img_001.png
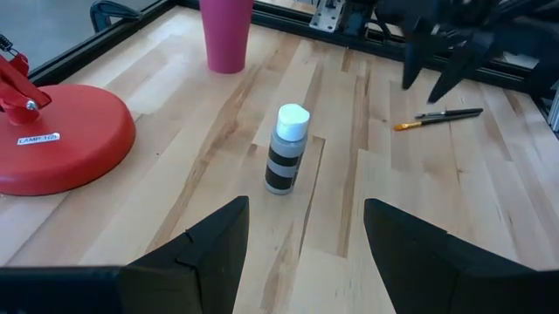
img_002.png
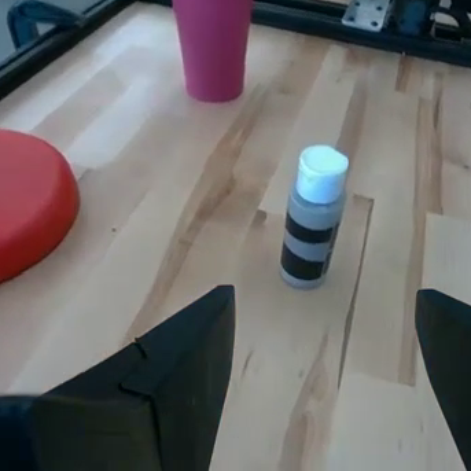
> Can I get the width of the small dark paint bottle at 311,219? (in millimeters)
32 mm
